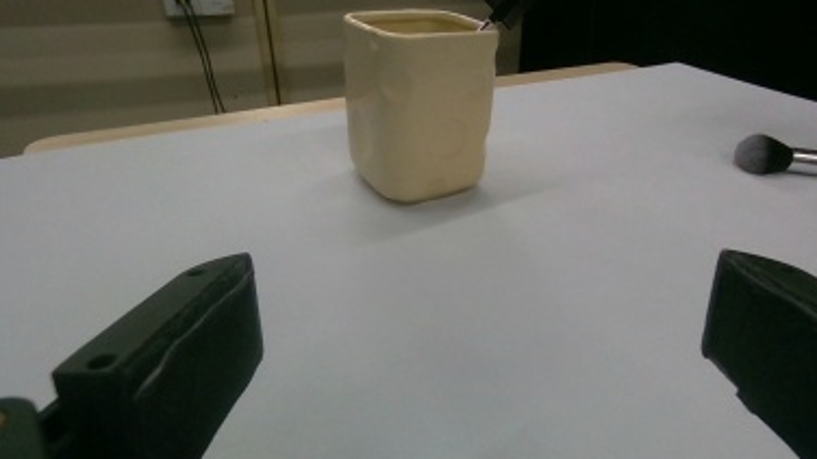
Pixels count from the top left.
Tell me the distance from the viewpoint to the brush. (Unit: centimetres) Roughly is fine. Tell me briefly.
Looks like 38 cm.
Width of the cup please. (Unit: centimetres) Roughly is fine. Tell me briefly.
Around 10 cm, I'd say.
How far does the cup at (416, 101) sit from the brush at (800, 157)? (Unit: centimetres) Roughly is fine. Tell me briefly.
33 cm
